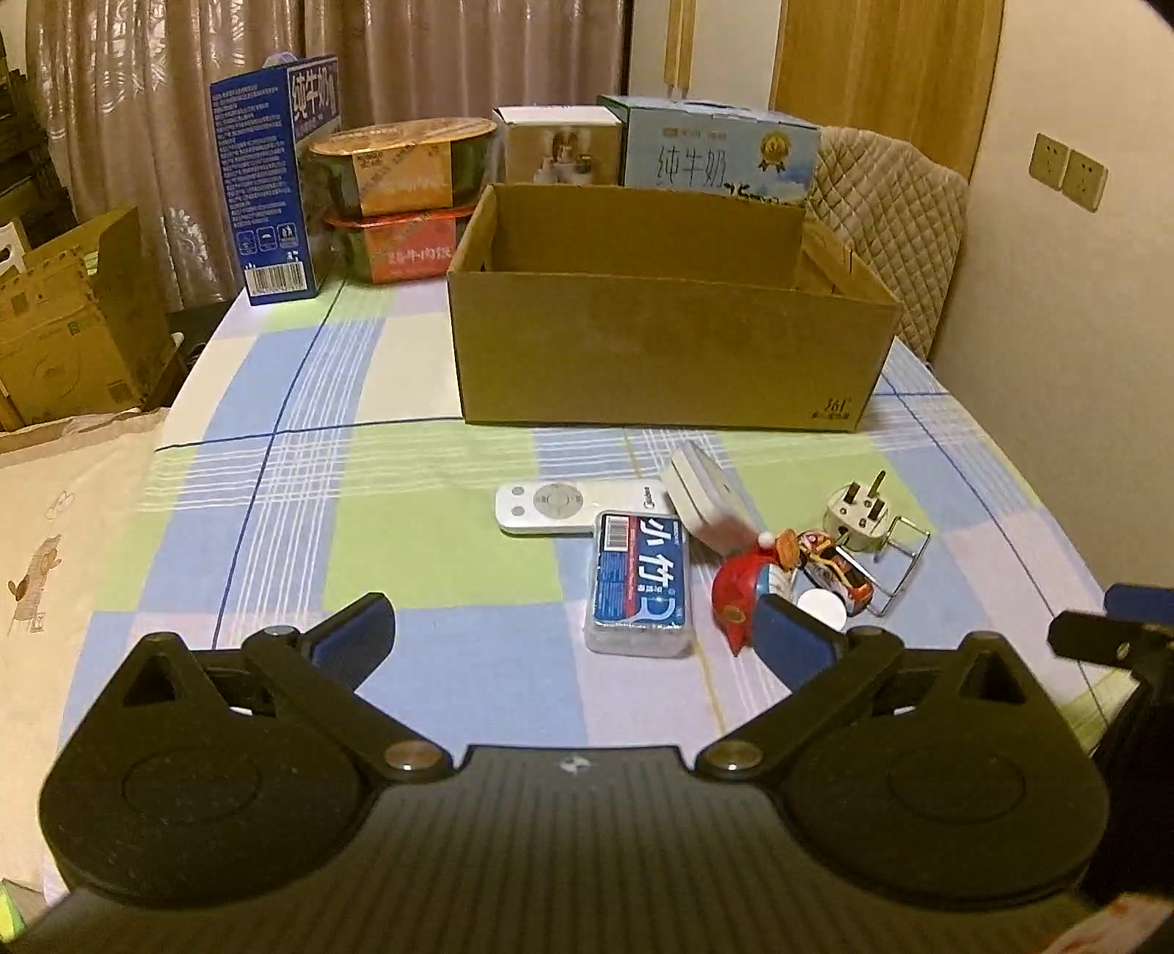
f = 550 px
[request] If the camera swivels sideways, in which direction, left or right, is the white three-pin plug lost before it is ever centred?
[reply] Left.
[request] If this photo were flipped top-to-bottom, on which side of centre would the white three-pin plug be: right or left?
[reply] Right.
